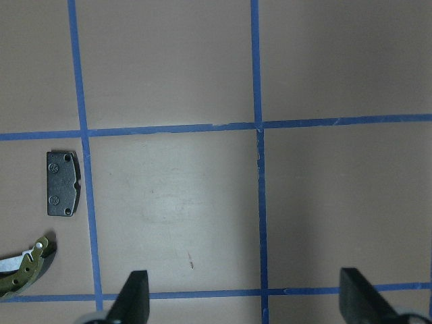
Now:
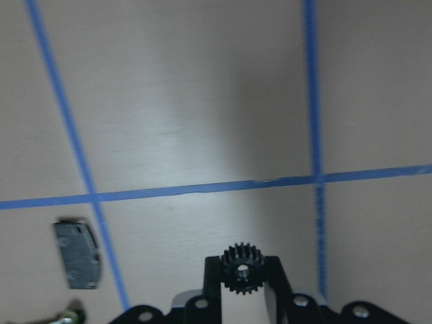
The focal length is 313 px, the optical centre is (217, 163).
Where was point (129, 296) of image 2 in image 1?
[98, 227]
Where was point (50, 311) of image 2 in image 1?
[28, 240]
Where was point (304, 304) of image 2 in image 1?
on the gripper
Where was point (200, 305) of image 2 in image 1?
on the gripper
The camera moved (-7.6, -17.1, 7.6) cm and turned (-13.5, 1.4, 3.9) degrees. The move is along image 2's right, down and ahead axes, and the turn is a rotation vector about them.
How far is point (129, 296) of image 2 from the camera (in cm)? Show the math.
Match in image 1: (98, 227)
Lens distortion: small
With the camera's turn undone = (98, 227) rotated by (13.5, -1.4, -3.9) degrees = (94, 161)
Shift in y = 161 - 296 = -135 px
Pixels from centre = 161 - 163 = -2 px
Depth = (focal length * move down - pixels from centre * move ahead) / shift = (313 * (-17.1) - (-2) * 7.6) / (-135) = (-5352.3 - (-15.2)) / (-135) = -5337.1 / (-135) = 39.5 cm
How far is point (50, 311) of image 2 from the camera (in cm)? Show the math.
Match in image 1: (28, 240)
Lens distortion: small
With the camera's turn undone = (28, 240) rotated by (13.5, -1.4, -3.9) degrees = (27, 178)
Shift in y = 178 - 311 = -133 px
Pixels from centre = 178 - 163 = 15 px
Depth = (focal length * move down - pixels from centre * move ahead) / shift = (313 * (-17.1) - 15 * 7.6) / (-133) = (-5352.3 - 114) / (-133) = -5466.3 / (-133) = 41.1 cm
